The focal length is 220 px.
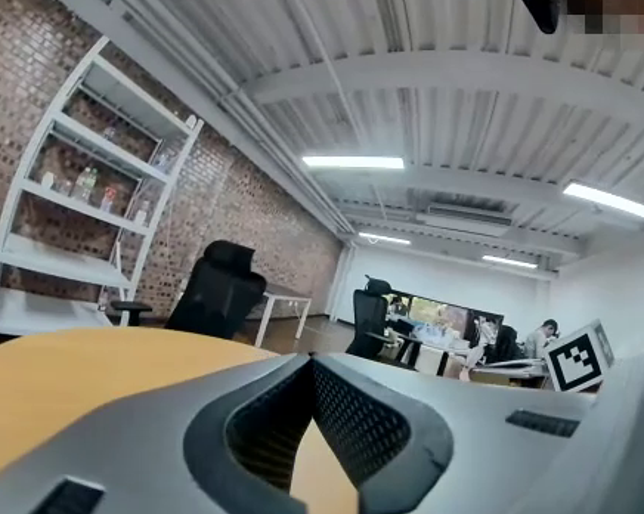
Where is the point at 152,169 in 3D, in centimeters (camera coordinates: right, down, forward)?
(-118.3, -59.9, 125.1)

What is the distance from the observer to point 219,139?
2.284m

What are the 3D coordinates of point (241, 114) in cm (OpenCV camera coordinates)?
(-88.2, -156.3, 207.8)

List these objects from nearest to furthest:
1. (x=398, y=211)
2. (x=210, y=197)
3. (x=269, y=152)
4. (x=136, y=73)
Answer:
1. (x=136, y=73)
2. (x=210, y=197)
3. (x=269, y=152)
4. (x=398, y=211)

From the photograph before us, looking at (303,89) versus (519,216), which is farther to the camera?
(519,216)

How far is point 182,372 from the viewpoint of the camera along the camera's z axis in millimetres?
490

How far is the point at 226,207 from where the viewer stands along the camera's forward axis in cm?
265.4

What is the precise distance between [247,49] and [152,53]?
3.040 feet

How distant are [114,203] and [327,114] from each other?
245.1 centimetres

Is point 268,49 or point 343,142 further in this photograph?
point 343,142

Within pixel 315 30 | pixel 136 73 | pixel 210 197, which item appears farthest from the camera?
pixel 210 197

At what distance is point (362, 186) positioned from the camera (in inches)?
156.86

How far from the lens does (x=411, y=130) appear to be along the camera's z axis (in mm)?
2253

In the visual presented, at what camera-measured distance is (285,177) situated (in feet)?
11.487

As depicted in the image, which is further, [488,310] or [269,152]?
[488,310]

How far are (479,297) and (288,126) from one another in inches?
211.62

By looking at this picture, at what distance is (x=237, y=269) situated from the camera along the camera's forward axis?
1216mm

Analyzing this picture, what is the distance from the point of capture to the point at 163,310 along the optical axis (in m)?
2.148

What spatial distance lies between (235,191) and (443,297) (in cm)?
499.4

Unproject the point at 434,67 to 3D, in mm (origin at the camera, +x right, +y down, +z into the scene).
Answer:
(863, -1390, 1228)

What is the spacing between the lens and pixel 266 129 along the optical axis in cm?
229.2

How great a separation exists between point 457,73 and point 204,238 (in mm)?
2945

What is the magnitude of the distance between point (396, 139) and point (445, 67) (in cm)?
128.8
